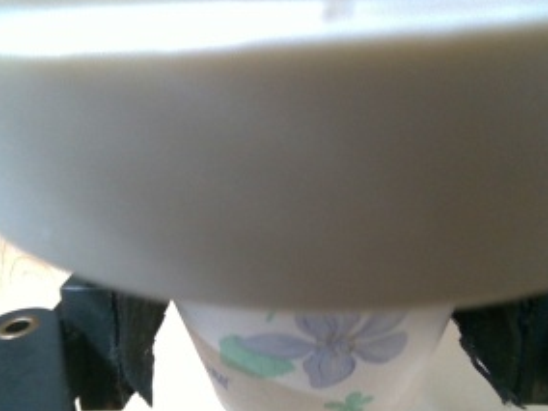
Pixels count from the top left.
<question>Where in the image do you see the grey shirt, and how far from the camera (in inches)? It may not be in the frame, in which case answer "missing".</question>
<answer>missing</answer>
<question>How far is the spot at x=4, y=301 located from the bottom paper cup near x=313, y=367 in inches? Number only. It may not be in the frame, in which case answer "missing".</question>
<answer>10.6</answer>
